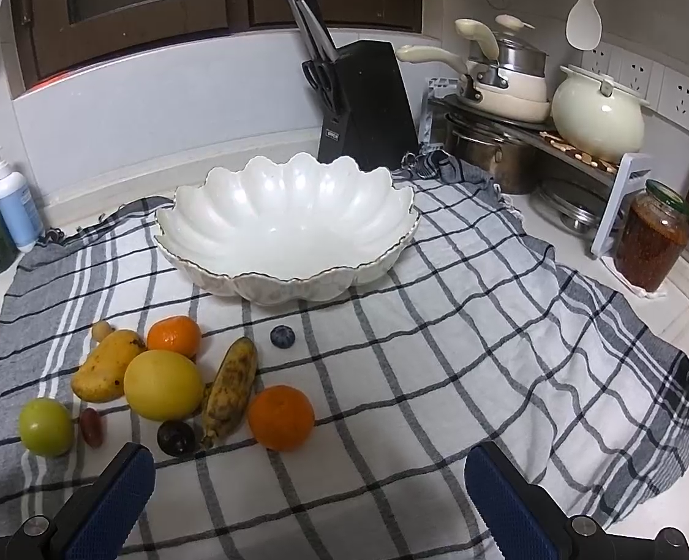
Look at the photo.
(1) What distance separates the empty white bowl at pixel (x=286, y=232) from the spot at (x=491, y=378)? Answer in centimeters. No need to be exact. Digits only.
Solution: 30
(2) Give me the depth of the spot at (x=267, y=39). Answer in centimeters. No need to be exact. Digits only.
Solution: 53
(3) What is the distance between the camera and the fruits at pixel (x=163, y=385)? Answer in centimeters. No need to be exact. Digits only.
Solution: 23
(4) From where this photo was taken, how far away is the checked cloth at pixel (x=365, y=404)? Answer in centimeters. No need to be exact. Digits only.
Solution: 28
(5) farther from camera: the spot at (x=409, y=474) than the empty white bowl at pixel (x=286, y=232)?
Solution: No
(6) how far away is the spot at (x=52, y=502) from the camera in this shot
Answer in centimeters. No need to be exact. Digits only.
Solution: 18
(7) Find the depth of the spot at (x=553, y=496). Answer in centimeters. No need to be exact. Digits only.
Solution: 21
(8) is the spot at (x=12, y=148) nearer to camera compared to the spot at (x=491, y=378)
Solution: No
